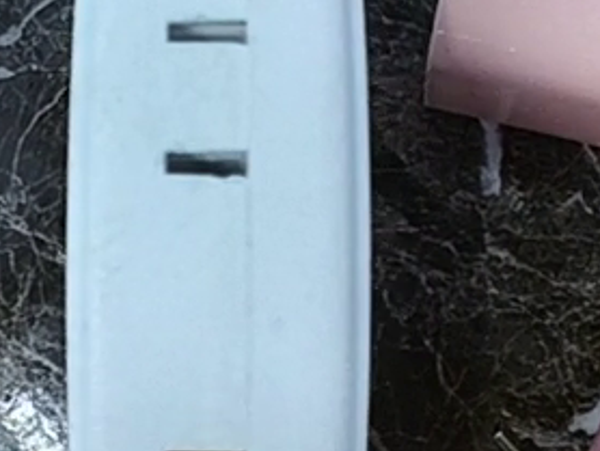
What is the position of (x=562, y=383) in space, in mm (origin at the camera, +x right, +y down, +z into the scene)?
(56, 35, 150)

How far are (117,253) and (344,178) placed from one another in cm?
2.2

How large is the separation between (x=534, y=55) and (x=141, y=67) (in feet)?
0.249

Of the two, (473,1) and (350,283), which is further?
(473,1)

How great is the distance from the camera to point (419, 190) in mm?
159

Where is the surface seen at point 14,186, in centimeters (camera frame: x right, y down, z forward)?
(-7.1, -0.9, 17.4)

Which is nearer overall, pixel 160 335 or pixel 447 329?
pixel 160 335

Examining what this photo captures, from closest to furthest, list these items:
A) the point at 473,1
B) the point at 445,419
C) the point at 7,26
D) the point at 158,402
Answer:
the point at 158,402
the point at 473,1
the point at 445,419
the point at 7,26

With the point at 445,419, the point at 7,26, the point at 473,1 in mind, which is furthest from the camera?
the point at 7,26

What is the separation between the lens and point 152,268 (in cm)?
6.8

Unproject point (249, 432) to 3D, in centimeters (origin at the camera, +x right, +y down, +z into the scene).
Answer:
(-0.4, 1.9, 6.8)

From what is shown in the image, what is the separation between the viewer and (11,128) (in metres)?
0.175

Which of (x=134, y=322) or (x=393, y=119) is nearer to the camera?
(x=134, y=322)

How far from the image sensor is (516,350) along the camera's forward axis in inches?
6.01

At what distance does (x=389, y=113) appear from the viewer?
16.2 centimetres

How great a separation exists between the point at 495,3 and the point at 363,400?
0.077 metres

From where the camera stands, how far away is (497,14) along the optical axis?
0.119m

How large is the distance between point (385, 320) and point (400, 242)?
0.017 m

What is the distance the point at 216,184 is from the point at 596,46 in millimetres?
79

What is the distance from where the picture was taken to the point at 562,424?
14.9 centimetres

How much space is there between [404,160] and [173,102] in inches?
3.89

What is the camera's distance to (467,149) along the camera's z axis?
15.9cm

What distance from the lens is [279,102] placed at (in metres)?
0.069
